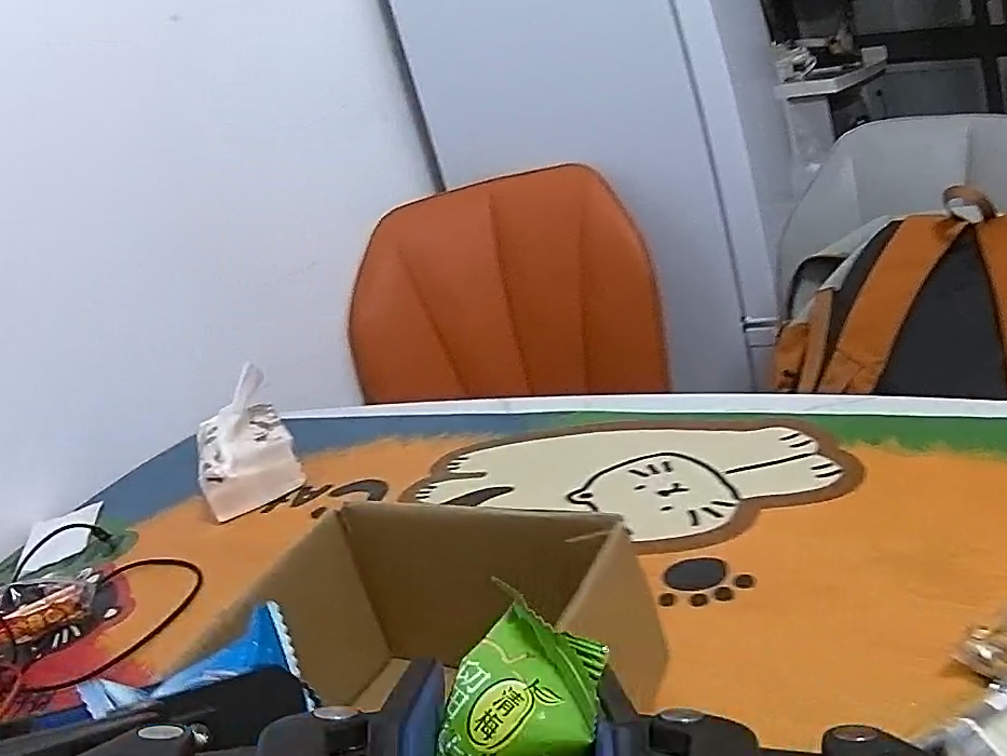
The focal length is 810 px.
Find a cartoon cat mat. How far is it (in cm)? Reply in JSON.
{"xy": [863, 552], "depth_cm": 41.7}
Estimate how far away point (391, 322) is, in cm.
121.7
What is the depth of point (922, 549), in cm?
40.4
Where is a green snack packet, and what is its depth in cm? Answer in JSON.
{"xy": [513, 725], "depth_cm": 12.4}
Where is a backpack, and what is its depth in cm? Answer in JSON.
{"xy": [939, 314], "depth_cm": 74.9}
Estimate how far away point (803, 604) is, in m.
0.397
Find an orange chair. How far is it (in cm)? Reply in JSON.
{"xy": [507, 293], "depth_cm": 123.9}
